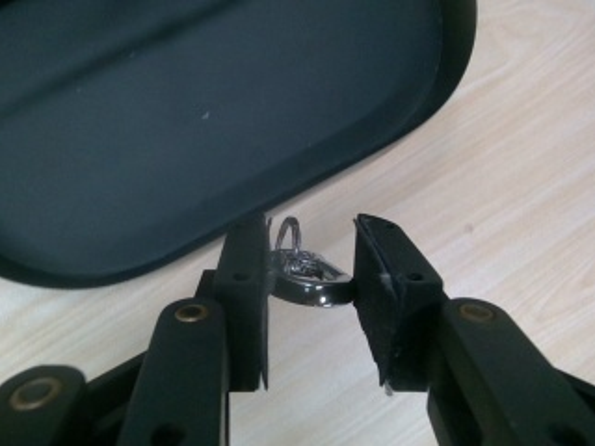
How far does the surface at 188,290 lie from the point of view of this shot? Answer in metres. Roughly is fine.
0.22
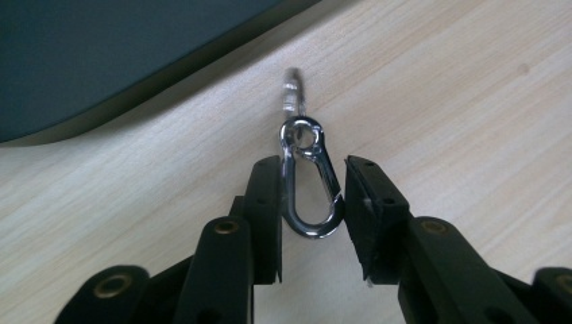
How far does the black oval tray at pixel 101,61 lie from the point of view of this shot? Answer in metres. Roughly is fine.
0.11
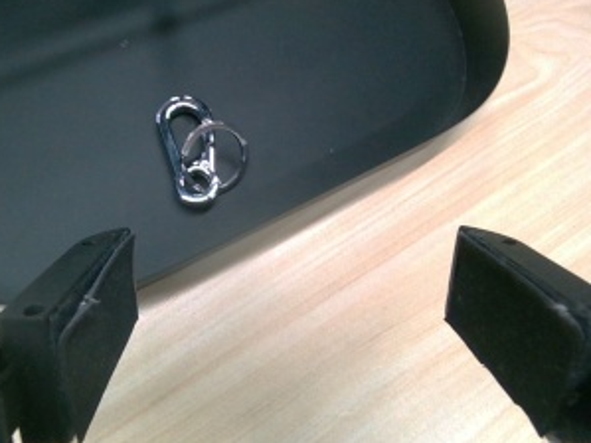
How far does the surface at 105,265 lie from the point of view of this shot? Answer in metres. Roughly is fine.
0.08
